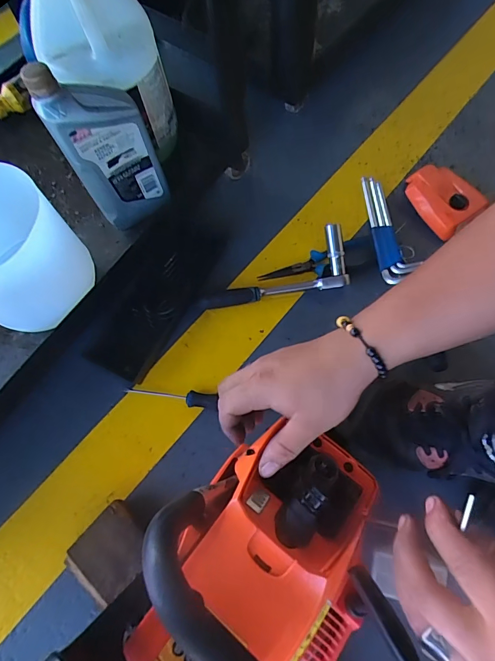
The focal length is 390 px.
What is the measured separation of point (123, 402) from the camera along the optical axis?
56.1 cm

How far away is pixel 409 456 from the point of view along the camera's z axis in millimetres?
468

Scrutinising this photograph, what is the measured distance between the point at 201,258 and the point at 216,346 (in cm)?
16.0

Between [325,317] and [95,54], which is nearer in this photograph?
[95,54]

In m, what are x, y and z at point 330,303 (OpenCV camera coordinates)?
(0.128, -0.042, 0.596)

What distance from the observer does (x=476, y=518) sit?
0.437 metres

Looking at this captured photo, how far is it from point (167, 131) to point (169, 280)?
0.230m

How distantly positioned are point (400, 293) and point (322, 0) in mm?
777

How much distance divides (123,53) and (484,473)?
0.665 m

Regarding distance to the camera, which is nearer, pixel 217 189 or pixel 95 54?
pixel 95 54

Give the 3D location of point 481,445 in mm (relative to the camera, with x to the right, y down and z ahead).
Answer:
(256, 125, 423)

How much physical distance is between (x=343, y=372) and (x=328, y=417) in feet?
0.125

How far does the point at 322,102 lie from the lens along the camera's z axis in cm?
90.7

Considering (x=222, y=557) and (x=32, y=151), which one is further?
(x=32, y=151)

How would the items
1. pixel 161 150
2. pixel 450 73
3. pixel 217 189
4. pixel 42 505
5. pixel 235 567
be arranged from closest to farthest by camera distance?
pixel 235 567, pixel 42 505, pixel 161 150, pixel 217 189, pixel 450 73

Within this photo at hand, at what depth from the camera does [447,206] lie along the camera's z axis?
2.056 feet

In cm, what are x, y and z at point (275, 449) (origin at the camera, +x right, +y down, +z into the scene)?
(2.3, 9.6, 31.3)

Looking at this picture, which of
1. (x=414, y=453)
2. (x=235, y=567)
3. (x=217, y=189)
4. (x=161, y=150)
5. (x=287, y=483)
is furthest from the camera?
(x=217, y=189)

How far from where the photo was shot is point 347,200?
67.8 centimetres

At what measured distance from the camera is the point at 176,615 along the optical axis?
0.230 metres

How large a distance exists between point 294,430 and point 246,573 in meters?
0.113

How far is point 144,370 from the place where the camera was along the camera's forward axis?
574 millimetres

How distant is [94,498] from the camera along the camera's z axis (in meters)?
0.516
